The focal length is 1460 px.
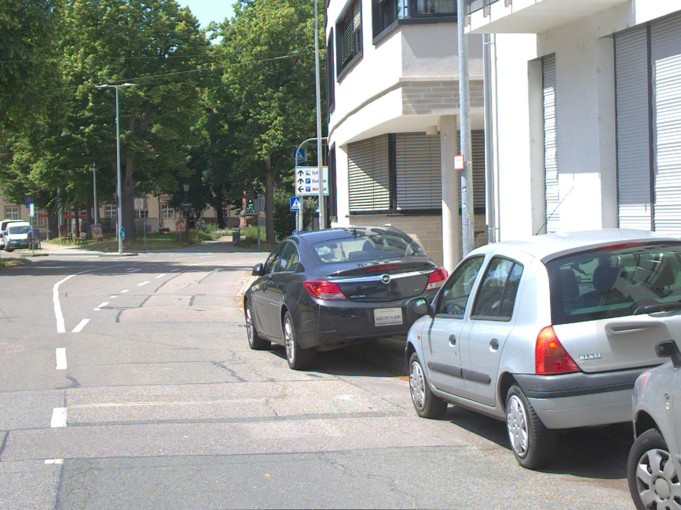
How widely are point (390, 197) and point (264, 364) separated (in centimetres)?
1684

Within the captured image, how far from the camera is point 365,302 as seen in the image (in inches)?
592

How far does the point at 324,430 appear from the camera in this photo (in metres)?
11.2

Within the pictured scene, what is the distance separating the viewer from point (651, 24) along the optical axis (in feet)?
49.7

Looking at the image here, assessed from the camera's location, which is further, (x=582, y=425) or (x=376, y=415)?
(x=376, y=415)

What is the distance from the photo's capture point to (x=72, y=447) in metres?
10.3

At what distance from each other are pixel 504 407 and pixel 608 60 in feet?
25.0

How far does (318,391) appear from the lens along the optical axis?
14.0m

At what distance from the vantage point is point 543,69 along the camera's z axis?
738 inches

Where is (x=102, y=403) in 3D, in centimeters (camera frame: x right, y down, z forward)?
(-213, 132, 1303)

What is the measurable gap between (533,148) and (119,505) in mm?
11847

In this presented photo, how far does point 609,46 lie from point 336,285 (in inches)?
165

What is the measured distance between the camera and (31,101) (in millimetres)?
51926

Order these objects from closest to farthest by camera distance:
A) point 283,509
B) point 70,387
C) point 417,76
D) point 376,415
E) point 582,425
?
1. point 283,509
2. point 582,425
3. point 376,415
4. point 70,387
5. point 417,76

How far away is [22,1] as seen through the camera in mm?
50837

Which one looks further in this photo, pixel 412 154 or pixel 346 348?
pixel 412 154

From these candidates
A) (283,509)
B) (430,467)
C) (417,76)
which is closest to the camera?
(283,509)

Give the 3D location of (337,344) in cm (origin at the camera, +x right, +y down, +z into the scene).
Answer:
(-3, 91, 1509)

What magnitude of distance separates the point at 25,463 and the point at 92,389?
4341 millimetres

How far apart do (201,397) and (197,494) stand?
15.8 feet

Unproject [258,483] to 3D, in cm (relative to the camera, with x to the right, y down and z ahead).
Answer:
(-50, 140, 896)

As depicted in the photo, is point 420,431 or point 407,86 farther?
point 407,86

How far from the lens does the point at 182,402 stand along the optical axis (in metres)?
13.2
